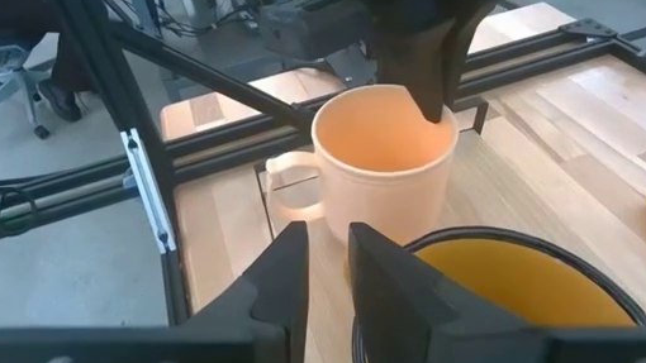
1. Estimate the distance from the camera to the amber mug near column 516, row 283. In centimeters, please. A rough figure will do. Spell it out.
twenty-one centimetres
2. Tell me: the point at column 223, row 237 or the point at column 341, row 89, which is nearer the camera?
the point at column 223, row 237
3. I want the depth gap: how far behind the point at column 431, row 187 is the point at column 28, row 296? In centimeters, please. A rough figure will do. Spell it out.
one hundred eleven centimetres
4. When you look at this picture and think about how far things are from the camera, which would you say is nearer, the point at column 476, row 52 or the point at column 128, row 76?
the point at column 128, row 76
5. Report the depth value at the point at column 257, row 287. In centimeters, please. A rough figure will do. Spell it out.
seven centimetres
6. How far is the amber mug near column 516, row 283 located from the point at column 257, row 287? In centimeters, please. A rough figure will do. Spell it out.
eighteen centimetres
